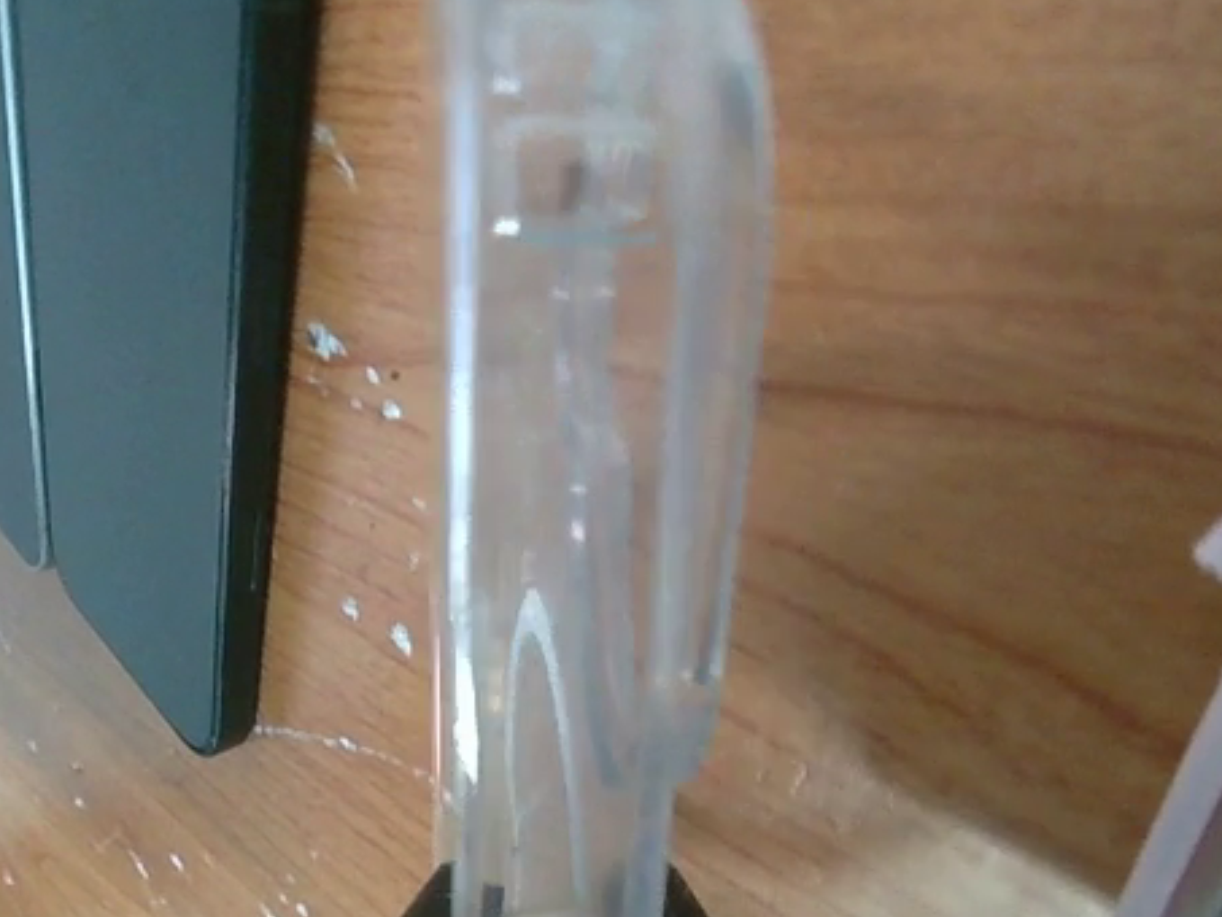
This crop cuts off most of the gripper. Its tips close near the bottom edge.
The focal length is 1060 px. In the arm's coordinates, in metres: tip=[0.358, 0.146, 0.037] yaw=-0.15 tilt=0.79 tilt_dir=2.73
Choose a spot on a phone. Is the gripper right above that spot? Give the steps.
Phone: at (165, 12)
Spot straight below the gripper: (741, 786)
Gap right in the image ≈ -0.085 m
Gap up in the image ≈ 0.085 m
Image right, in the arm's axes = (cos(yaw), sin(yaw)) = (cos(-0.15), sin(-0.15)) = (0.989, -0.149)
Image up, in the arm's axes = (-sin(yaw), cos(yaw)) = (0.149, 0.989)
Move = gap right · image right + gap up · image up = -0.085 · (0.989, -0.149) + 0.085 · (0.149, 0.989) = (-0.071, 0.097) m
New position = tip + move = (0.358, 0.146) + (-0.071, 0.097) = (0.287, 0.243) m
Length of the move = √((-0.071)² + 0.097²) = 0.120 m
Lined up (within 0.02 m)? 0.120 ≥ 0.02, so no
